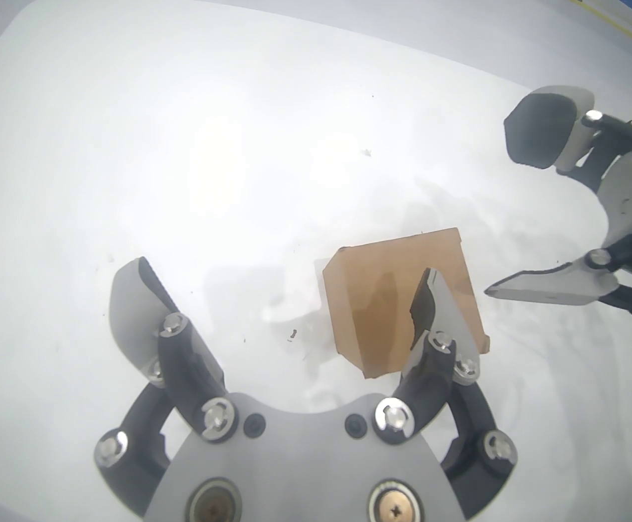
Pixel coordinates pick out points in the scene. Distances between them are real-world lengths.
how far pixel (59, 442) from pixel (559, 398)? Roughly 47.5 cm.
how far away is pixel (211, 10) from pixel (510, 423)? Roughly 58.8 cm.
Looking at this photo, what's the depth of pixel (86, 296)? Roughly 19.8 cm.
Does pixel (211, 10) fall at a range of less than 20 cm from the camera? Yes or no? No.
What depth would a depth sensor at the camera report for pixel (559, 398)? Roughly 23.5 cm.
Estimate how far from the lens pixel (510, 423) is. Roughly 22.4 cm.
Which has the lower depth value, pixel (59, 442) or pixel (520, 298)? Pixel (520, 298).
